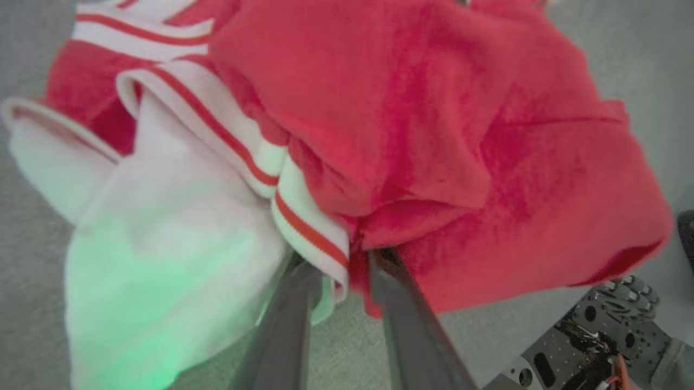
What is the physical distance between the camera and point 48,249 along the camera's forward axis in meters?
0.09

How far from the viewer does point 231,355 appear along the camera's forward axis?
0.342ft

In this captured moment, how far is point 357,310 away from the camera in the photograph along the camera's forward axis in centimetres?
11.7

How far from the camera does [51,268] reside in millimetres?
92

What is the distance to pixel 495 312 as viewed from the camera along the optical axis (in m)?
0.14

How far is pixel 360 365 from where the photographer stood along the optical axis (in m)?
0.12

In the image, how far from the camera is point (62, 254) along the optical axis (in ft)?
0.30
